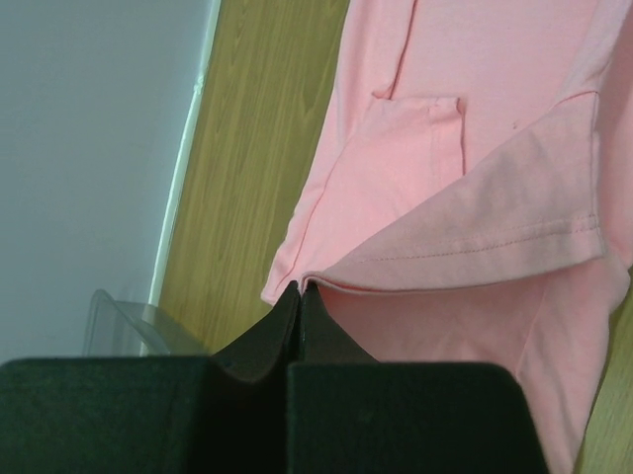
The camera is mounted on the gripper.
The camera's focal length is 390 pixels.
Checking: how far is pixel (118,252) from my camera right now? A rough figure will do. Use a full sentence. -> From the lens, pixel (118,252) is about 23 inches away.
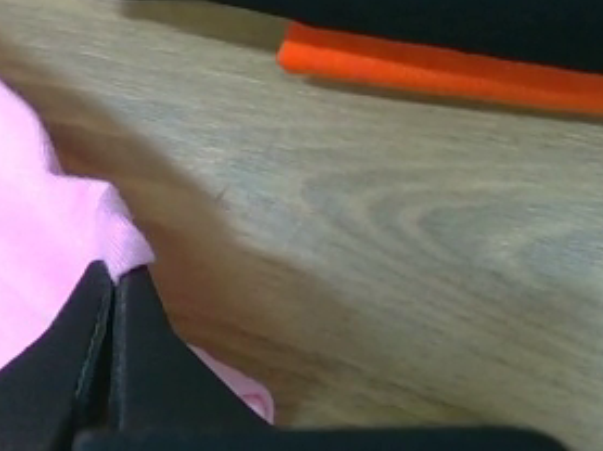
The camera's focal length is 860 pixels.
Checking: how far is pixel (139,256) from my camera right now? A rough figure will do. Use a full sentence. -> From the lens, pixel (139,256) is about 7 inches away.
